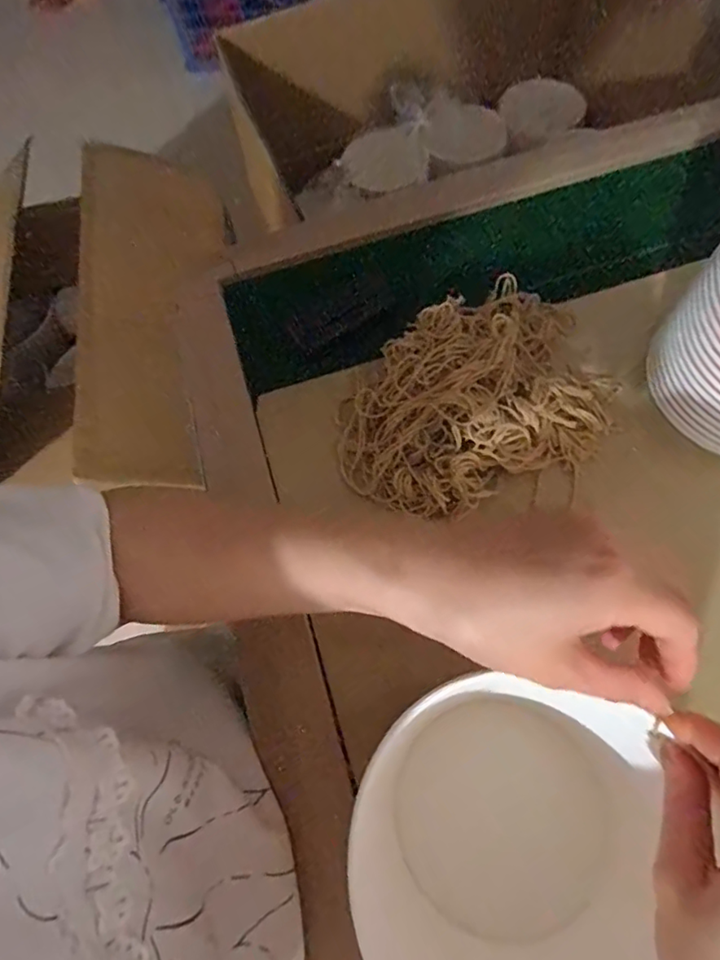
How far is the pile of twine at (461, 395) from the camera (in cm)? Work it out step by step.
Edge pixels: (338, 418), (612, 418)
Physical size: about 21.5 cm
Size in pixels = 612 - 338 = 274 px
Focal length: about 540 px
Distance = focal length * physical size / size in pixels = 540 * 21.5 / 274 = 42.4 cm
